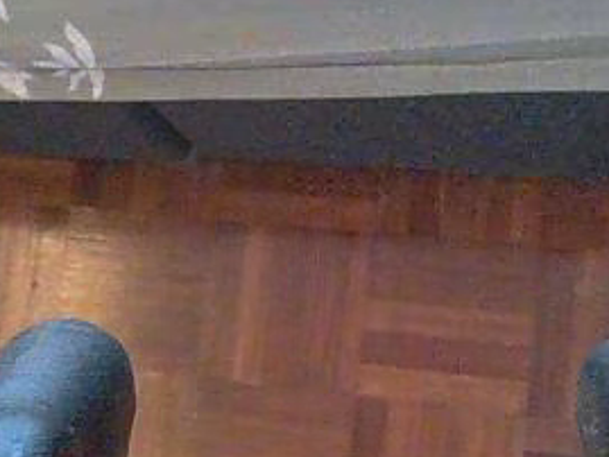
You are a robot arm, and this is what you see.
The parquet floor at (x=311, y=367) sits 70.0 centimeters from the camera.
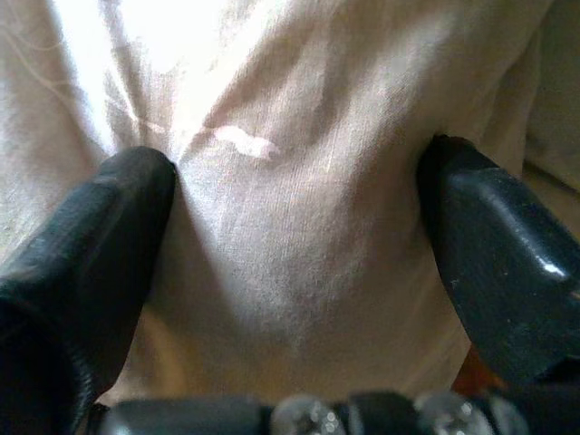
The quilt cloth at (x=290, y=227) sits 7.7 centimeters from the camera.
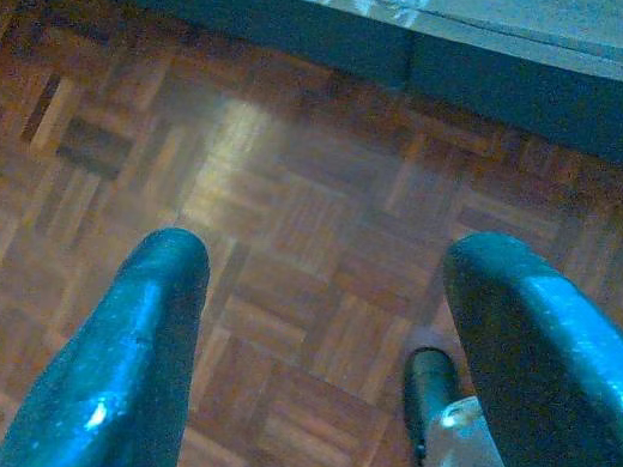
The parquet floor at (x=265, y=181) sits 72.5 centimeters from the camera.
